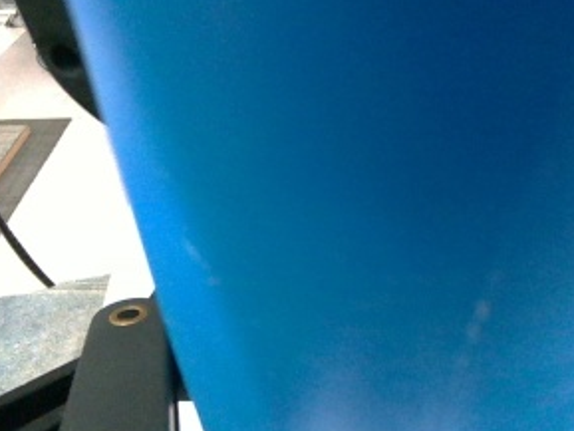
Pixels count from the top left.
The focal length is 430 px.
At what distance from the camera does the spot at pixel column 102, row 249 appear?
The camera sees the spot at pixel column 102, row 249 at a depth of 114.1 centimetres.
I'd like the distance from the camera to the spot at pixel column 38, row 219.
The distance between the camera and the spot at pixel column 38, row 219 comes out to 123.4 centimetres.
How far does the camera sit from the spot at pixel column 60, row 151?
From the viewpoint of this photo, the spot at pixel column 60, row 151 is 146.4 centimetres away.
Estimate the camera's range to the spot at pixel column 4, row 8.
The z-distance from the camera to the spot at pixel column 4, row 8 is 243.4 centimetres.
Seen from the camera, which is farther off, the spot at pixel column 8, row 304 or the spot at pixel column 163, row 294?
When the spot at pixel column 8, row 304 and the spot at pixel column 163, row 294 are compared by camera distance, the farther is the spot at pixel column 8, row 304.
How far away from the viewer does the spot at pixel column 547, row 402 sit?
The spot at pixel column 547, row 402 sits 6.2 centimetres from the camera.
